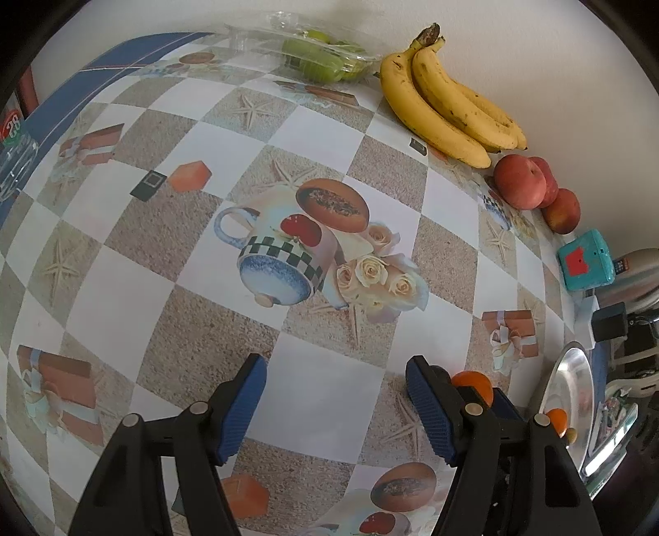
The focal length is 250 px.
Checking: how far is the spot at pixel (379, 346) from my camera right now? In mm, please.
I'd say 148 mm.
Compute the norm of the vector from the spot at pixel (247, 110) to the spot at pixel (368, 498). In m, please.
About 0.302 m.
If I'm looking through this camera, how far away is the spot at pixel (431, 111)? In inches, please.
The camera is 7.9 in from the spot at pixel (431, 111).
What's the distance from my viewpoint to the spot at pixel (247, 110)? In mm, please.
Depth: 167 mm.
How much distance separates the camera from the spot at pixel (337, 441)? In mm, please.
124 mm from the camera.
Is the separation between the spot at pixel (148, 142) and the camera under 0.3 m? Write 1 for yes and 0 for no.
1
